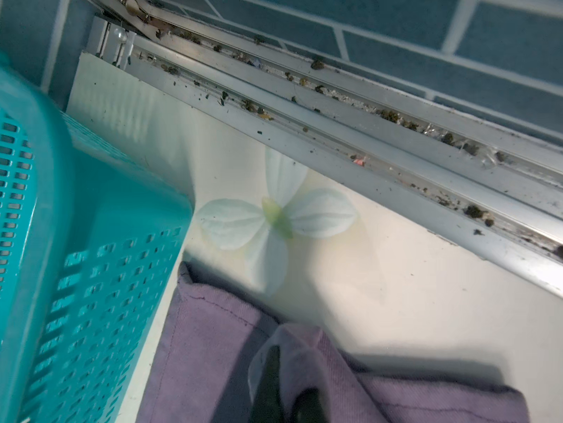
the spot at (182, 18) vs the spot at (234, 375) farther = spot at (182, 18)
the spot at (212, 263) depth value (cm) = 18.1
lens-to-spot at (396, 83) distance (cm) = 17.4
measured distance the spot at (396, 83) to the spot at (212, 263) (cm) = 18.4
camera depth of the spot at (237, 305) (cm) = 16.5
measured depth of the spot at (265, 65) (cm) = 21.2
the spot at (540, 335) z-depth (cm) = 11.3
